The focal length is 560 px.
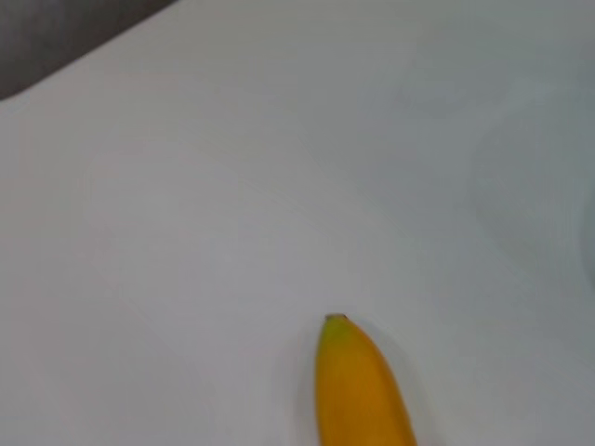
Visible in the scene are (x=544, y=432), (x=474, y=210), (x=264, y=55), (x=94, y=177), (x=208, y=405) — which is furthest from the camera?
(x=264, y=55)

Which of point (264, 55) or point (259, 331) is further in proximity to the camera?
point (264, 55)

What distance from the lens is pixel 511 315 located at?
0.25 meters

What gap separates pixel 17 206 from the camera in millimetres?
343

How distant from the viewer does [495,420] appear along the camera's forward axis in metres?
0.23

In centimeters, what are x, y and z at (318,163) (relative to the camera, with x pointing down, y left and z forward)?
(-3.6, -1.6, 32.6)

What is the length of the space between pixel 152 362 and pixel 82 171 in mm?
146

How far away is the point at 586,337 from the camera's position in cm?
24.3

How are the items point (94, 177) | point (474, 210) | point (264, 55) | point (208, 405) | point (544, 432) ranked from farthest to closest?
1. point (264, 55)
2. point (94, 177)
3. point (474, 210)
4. point (208, 405)
5. point (544, 432)

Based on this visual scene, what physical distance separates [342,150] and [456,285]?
10.6 centimetres

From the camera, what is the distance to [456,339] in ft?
0.82

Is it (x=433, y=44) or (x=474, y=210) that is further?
(x=433, y=44)

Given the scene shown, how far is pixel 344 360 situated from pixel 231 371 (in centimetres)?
6.0

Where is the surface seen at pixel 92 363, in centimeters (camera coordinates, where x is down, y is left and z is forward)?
(6.5, 9.4, 27.0)

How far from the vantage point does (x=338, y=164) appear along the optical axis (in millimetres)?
323

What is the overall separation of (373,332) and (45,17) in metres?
0.34

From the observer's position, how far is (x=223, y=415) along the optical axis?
0.807 feet

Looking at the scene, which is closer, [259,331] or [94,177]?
[259,331]

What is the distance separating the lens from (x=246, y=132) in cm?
35.3

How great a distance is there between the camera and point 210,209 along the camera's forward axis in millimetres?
318

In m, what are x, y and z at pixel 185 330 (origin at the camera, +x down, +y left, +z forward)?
(0.051, 0.051, 0.274)

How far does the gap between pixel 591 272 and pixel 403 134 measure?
0.409ft

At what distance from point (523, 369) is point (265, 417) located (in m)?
0.11
